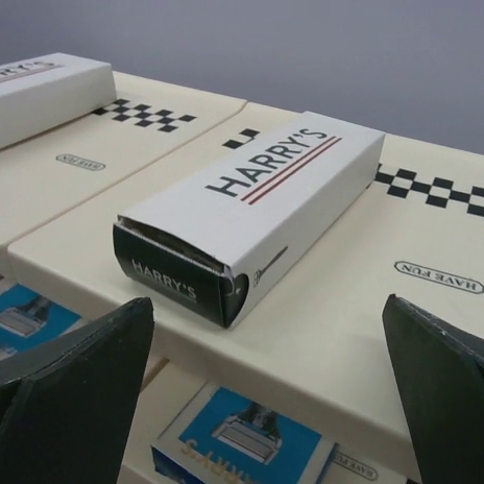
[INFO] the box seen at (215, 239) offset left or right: Left by 1.9 cm
